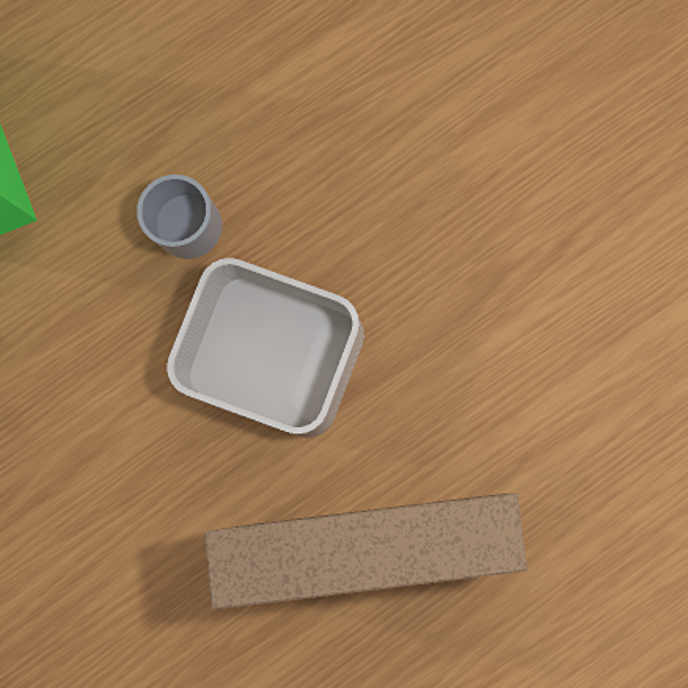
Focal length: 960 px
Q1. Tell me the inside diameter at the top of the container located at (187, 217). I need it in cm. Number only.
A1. 2.7

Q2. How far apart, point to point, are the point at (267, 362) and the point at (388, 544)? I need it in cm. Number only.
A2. 11.8

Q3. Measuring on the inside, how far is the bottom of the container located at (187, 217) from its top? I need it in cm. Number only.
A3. 2.0

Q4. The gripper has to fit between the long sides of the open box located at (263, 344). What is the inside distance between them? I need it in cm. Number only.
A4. 5.5

